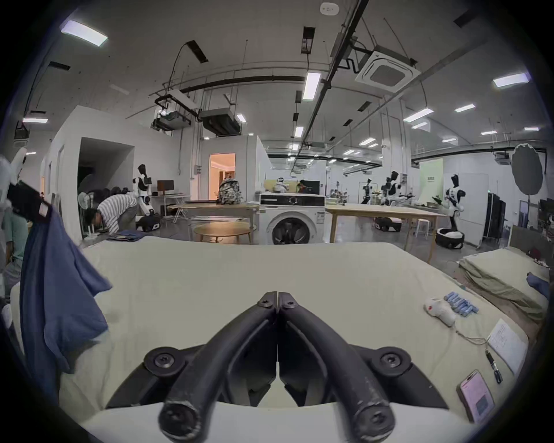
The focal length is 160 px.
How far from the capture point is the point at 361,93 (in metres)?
4.753

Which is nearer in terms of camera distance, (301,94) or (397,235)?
(397,235)

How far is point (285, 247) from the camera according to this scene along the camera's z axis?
3.027 feet

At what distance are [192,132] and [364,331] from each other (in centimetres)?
688.5

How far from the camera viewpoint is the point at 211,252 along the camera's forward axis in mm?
812

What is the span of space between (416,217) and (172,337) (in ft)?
6.992

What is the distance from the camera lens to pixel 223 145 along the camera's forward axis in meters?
5.904

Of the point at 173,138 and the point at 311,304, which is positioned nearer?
the point at 311,304

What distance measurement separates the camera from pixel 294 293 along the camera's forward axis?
48.8 cm

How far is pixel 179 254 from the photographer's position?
0.739 metres

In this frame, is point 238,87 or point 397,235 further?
point 238,87

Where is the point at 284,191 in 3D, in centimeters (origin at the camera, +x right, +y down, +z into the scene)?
(25.6, -109.5, 583.1)

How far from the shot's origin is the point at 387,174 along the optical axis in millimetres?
5399

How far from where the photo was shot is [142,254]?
0.654 meters

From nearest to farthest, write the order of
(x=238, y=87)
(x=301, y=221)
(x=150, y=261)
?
(x=150, y=261) → (x=301, y=221) → (x=238, y=87)

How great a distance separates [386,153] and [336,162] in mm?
2743

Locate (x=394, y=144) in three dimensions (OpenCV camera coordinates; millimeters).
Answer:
(4601, -3038, 4894)

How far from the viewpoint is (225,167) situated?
665.5 cm

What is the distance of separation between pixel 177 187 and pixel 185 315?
633.5 centimetres

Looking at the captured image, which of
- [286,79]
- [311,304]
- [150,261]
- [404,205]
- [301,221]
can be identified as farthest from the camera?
[404,205]

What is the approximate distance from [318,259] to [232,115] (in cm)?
572.5

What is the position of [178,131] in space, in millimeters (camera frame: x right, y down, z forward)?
(-3846, -3511, 5014)

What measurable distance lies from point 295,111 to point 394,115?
4823 millimetres
